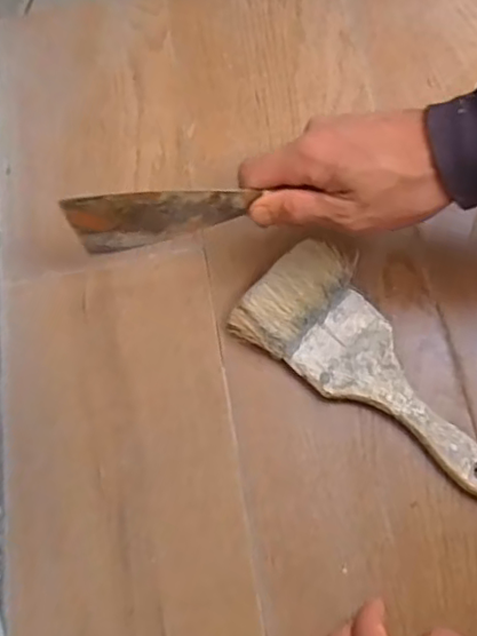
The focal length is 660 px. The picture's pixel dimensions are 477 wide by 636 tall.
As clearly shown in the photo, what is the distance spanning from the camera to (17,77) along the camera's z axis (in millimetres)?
542

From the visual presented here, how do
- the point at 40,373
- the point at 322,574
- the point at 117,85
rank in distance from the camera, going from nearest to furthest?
the point at 322,574
the point at 40,373
the point at 117,85

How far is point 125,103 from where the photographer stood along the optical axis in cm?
52.4

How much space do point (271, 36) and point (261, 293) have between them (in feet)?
0.784

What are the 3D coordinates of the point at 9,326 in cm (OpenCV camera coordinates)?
(-16.0, 0.4, 47.7)

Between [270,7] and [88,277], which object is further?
[270,7]

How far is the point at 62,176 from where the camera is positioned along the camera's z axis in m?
0.508

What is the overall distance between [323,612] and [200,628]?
0.071 metres

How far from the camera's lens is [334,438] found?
43.8 centimetres

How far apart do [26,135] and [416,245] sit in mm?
317

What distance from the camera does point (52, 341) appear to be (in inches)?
18.57

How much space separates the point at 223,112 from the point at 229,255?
12.6 cm

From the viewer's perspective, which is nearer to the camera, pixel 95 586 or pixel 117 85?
pixel 95 586

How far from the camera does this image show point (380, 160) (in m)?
0.347

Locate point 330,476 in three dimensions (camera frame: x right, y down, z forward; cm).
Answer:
(5.7, 9.6, 43.2)

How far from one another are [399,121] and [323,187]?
5.6cm

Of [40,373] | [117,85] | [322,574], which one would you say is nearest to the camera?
[322,574]

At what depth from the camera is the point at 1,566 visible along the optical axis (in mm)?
433

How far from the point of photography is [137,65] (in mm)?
535

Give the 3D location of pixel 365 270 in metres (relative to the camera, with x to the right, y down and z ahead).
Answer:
(0.089, -0.034, 0.463)

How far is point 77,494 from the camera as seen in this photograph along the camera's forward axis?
0.445 metres

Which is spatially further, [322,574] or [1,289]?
[1,289]

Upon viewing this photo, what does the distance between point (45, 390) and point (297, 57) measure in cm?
32.1
